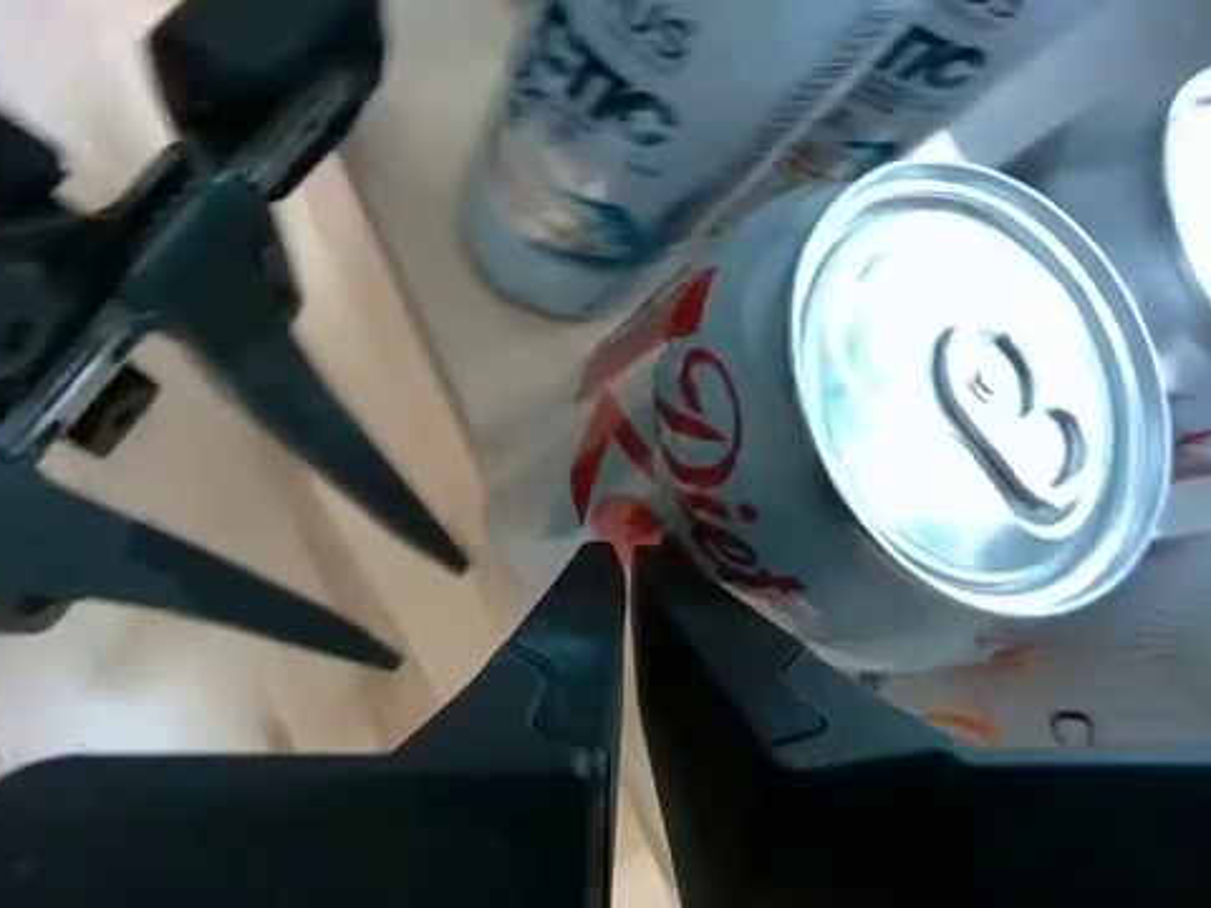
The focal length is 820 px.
Picture a shutter sliding up over the image from the bottom. Which gets covered first: the silver-topped aluminium beverage can at (662, 89) or the silver can at (914, 417)?
1. the silver can 2. the silver-topped aluminium beverage can
-> 1
Which way, right or left in the image, would the silver can at (914, 417) be shoved if the silver-topped aluminium beverage can at (662, 89) were pushed straight into it?
1. left 2. right
-> 2
If the silver can at (914, 417) started tipping sideways toward the silver-topped aluminium beverage can at (662, 89), which side of the silver can at (914, 417), left or right as the camera sees it, would need a brace?
1. right 2. left
-> 2
Suppose a haze effect is added that grows stronger toward the top of the picture; which of the silver-topped aluminium beverage can at (662, 89) or the silver can at (914, 417) looks hazier?
1. the silver can 2. the silver-topped aluminium beverage can
-> 2
